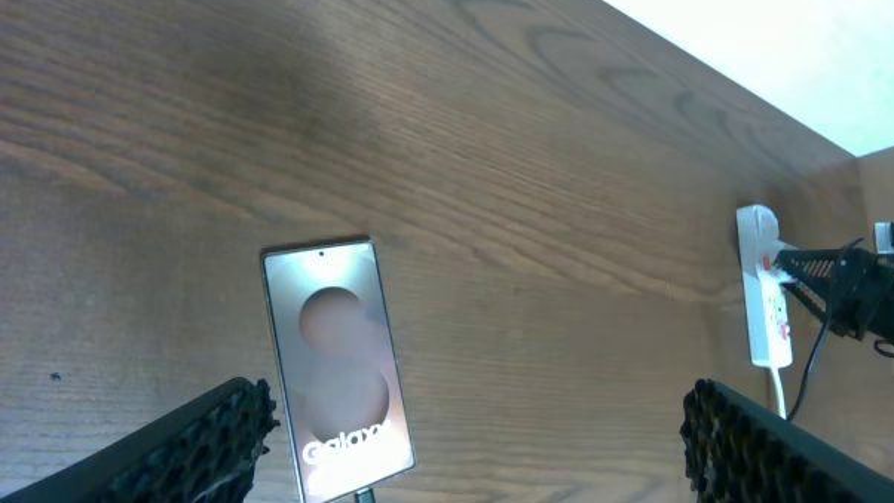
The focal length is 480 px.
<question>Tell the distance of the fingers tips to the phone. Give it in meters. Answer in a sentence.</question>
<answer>Measured from the fingertips, the phone is 0.253 metres away.</answer>
